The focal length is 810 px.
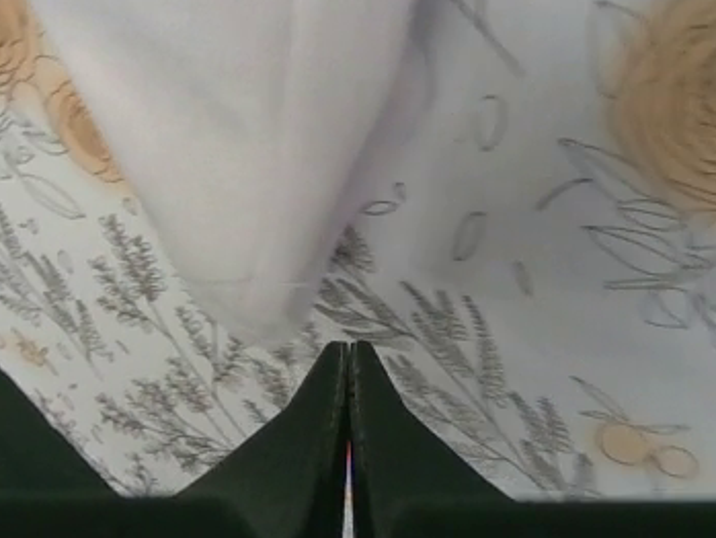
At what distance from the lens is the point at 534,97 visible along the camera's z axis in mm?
140

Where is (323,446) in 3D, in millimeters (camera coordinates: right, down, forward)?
(-4, 21, 95)

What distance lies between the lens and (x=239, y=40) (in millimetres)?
128

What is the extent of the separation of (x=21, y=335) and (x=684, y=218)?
20.1cm

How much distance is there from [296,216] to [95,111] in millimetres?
43

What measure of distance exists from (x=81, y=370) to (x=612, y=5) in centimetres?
19.0

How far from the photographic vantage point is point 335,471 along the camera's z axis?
0.091 metres

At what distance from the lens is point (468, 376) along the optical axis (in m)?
0.180

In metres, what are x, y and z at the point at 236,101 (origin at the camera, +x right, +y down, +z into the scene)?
(-0.020, -0.028, 0.134)

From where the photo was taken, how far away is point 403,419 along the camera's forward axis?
0.344 feet

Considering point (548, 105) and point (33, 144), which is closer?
point (548, 105)

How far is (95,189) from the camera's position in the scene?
0.668 ft

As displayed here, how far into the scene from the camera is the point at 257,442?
0.317 feet

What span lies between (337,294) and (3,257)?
11.3 centimetres

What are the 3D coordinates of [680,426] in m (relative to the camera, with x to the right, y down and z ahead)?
(0.064, 0.031, 0.161)

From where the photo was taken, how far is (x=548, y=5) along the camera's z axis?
0.430 feet

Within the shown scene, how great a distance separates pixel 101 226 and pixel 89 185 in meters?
0.012

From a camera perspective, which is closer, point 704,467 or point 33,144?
point 704,467

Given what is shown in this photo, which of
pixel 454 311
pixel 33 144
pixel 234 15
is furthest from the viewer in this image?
pixel 33 144

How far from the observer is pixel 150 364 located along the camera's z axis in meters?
0.231

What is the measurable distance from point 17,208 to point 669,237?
0.170 metres

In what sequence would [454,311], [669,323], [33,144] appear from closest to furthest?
[669,323] → [454,311] → [33,144]
